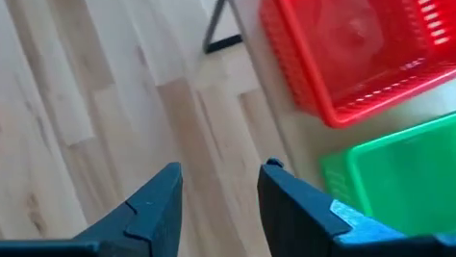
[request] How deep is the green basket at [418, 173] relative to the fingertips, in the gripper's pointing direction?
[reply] Looks like 0.135 meters.
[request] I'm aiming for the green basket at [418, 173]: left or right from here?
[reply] Right, that's it.
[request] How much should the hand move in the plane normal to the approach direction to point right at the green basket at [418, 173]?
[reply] You'd move 0.181 meters to the right and 0.078 meters down.
